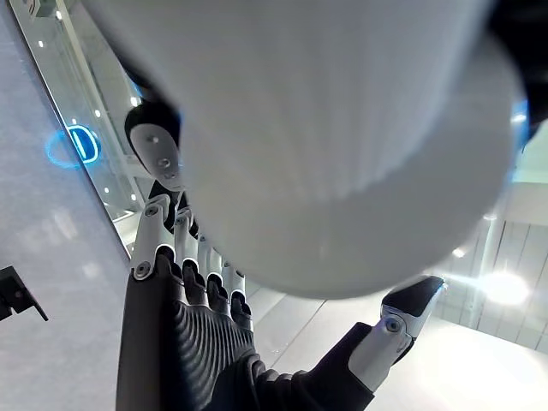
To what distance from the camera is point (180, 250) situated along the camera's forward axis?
10.6 centimetres

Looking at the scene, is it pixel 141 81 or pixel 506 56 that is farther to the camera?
pixel 141 81

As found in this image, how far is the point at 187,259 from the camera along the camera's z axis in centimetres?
10.8

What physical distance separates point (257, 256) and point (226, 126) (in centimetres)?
3.6

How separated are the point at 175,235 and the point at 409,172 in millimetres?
90

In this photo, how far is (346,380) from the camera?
94 millimetres

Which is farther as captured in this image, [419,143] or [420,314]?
[420,314]

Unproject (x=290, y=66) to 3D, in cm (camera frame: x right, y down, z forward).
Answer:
(0.2, -3.2, 5.7)

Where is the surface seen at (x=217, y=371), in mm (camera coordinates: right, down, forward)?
(-22, 54, 88)

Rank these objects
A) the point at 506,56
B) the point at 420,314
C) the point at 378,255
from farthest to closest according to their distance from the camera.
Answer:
the point at 420,314
the point at 378,255
the point at 506,56

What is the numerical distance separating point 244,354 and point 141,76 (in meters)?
0.100

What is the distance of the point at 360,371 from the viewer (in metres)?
0.095

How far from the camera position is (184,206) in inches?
4.30

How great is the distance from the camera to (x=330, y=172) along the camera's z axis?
0.199 feet

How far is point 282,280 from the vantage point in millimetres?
73

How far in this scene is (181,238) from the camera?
0.108 m

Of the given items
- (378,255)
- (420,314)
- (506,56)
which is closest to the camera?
(506,56)

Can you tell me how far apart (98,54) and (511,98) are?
1.369 feet

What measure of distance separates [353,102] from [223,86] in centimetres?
3.1

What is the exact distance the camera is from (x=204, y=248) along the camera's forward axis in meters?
0.115

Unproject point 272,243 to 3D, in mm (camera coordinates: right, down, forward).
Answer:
(-3, 8, 71)
